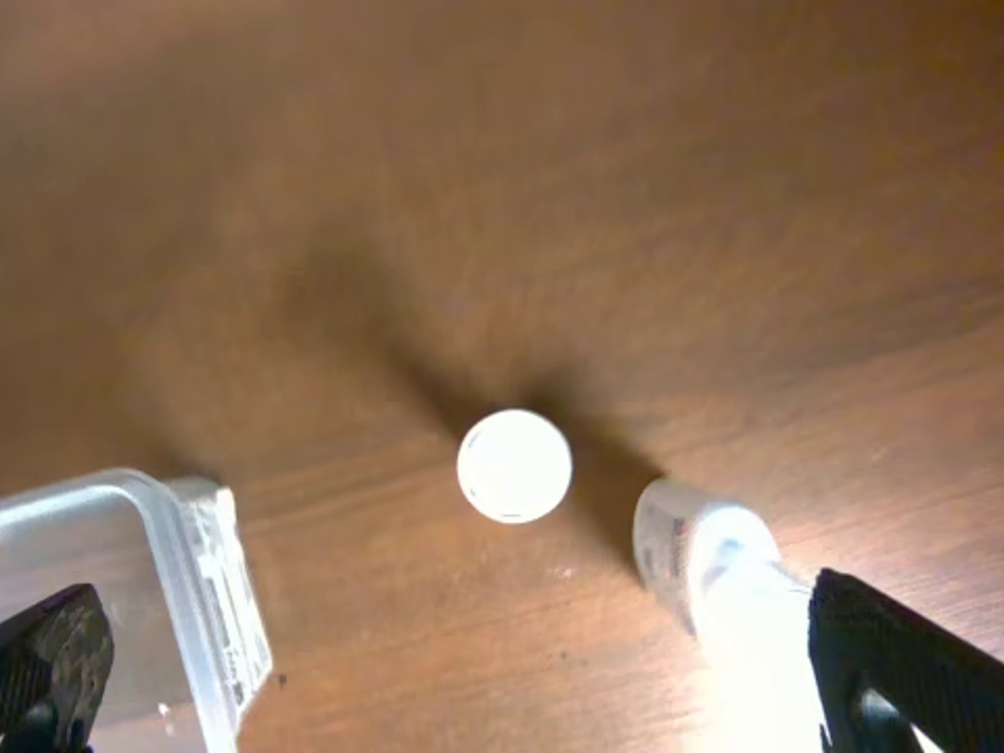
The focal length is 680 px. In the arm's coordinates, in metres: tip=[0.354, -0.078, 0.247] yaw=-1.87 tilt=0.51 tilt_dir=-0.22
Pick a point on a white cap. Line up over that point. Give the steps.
White cap: at (513, 461)
Spot straight below the gripper: (455, 484)
Offset right in the image ≈ 0.021 m
Offset up in the image ≈ 0.018 m
Image right, in the arm's axes = (cos(yaw), sin(yaw)) = (cos(-1.87), sin(-1.87)) = (-0.295, -0.956)
Image up, in the arm's axes = (-sin(yaw), cos(yaw)) = (0.956, -0.295)
Move = offset right × image right + offset up × image up = 0.021 × (-0.295, -0.956) + 0.018 × (0.956, -0.295) = (0.011, -0.025) m
New position = tip + move = (0.354, -0.078) + (0.011, -0.025) = (0.365, -0.103) m
Length of the move = √(0.011² + (-0.025)²) = 0.027 m
Lined up before the move (within 0.02 m)? 0.027 ≥ 0.02, so no
